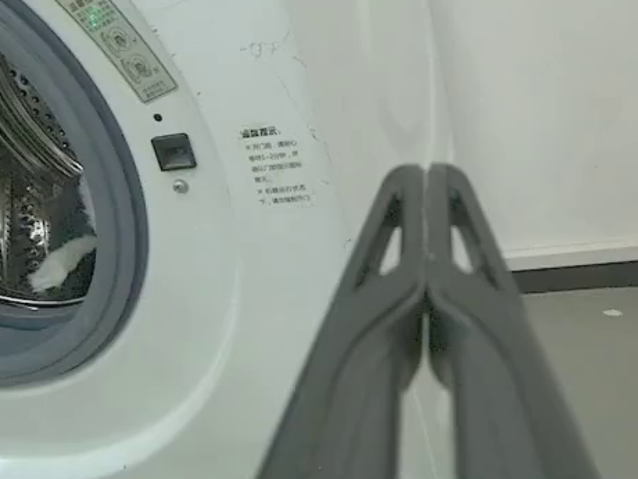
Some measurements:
Judging from the image, how far is the spot at x=60, y=260 from the spot at x=601, y=304? Roughly is fine. Answer in a sentence.
In the real scene, the spot at x=60, y=260 and the spot at x=601, y=304 are separated by 27 inches, point to point.

Which would the camera see as farther away: the spot at x=114, y=396 or the spot at x=633, y=9? Answer in a sentence.
Comparing the spot at x=633, y=9 and the spot at x=114, y=396, the more distant object is the spot at x=633, y=9.

Give me the depth of the spot at x=6, y=278. Roughly is fine. Answer in a sentence.
The camera is separated from the spot at x=6, y=278 by 26 inches.

Is the distance from the camera to the spot at x=60, y=260 greater than the distance to the spot at x=601, y=304? Yes or no?
no

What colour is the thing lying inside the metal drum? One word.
White

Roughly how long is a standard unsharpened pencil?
About 19 cm

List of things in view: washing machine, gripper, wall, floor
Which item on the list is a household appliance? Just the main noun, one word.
Machine

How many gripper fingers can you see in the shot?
There are two gripper fingers in view.

